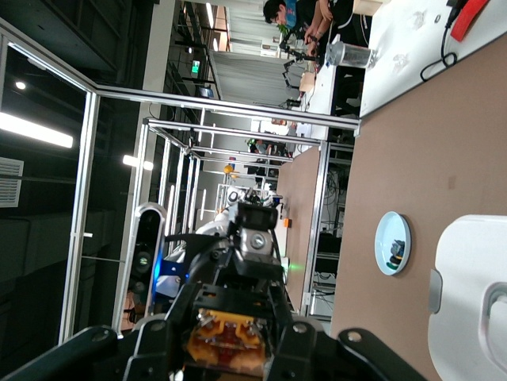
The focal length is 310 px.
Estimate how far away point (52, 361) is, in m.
0.10
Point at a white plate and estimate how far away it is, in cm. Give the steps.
Position in the image: (393, 226)
Edge pixels: (392, 211), (392, 274)
Apparent size = 274 - 211 = 63 px
Actual size ≈ 18.3 cm
Depth = focal length · actual size / apparent size = 310 · 18.3 / 63 = 90.0 cm
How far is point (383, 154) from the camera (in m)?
1.08
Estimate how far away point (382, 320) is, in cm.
93.1
